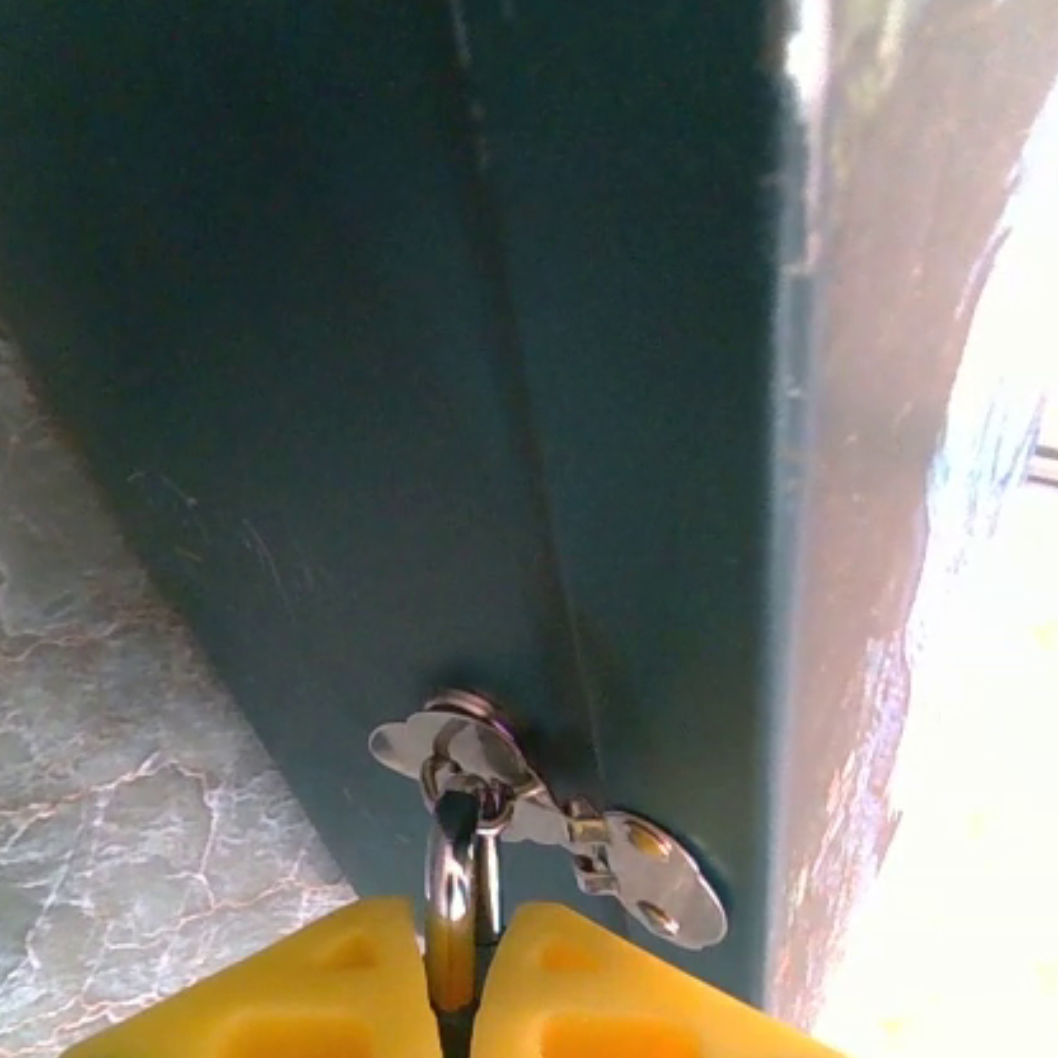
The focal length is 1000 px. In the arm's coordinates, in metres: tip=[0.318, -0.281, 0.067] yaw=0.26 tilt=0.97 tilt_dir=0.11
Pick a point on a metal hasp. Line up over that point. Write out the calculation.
Metal hasp: at (459, 748)
Going straight down, the gripper lands at: (84, 746)
Error right in the picture: about 0.009 m
Error up in the picture: about 0.016 m
Picture right, in the arm's axes = (cos(yaw), sin(yaw)) = (cos(0.26), sin(0.26)) = (0.966, 0.257)
Picture up, in the arm's axes = (-sin(yaw), cos(yaw)) = (-0.257, 0.966)
Move = error right * picture right + error up * picture up = 0.009 * (0.966, 0.257) + 0.016 * (-0.257, 0.966) = (0.005, 0.018) m
New position = tip + move = (0.318, -0.281) + (0.005, 0.018) = (0.323, -0.263) m
Length of the move = sqrt(0.005^2 + 0.018^2) = 0.019 m
Lined up already (within 0.02 m)? 0.019 < 0.02, so yes
